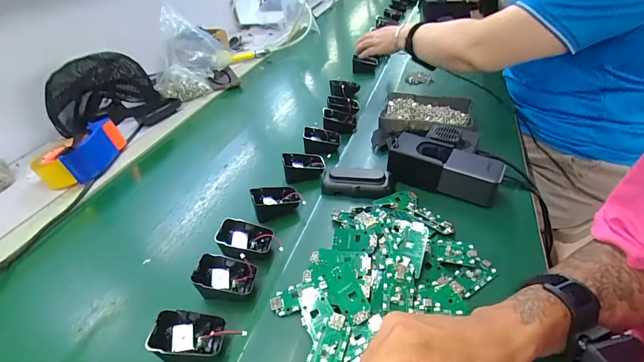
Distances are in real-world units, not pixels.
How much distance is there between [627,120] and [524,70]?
0.212 metres

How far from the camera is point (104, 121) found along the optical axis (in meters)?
0.676

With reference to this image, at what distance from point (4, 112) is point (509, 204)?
2.064 m

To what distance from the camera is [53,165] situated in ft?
1.989

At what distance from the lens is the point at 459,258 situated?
0.410 metres

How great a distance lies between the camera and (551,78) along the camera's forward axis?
0.663 meters

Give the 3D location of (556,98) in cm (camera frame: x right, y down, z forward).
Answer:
(46.7, -16.5, 69.3)

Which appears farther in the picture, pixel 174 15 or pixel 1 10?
pixel 1 10

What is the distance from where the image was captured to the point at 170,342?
34.0cm

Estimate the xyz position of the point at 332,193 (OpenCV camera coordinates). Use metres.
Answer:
(0.016, 0.019, 0.522)

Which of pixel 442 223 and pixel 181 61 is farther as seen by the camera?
pixel 181 61

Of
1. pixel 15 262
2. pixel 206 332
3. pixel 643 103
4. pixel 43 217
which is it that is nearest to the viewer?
pixel 206 332

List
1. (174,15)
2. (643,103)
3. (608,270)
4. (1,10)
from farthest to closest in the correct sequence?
(1,10) > (174,15) > (643,103) > (608,270)

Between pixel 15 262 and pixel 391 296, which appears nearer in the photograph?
pixel 391 296

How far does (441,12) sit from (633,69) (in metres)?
0.784

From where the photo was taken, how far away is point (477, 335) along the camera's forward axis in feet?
0.786

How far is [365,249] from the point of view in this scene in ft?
1.343

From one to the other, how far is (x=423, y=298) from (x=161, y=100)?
0.814 metres

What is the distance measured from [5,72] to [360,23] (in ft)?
5.211

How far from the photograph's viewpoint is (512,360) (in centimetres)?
23.4

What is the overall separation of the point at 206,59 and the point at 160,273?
52.3 centimetres

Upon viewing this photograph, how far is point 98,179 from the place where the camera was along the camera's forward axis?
641 millimetres

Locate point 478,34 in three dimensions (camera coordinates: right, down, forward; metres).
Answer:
(0.299, -0.280, 0.664)
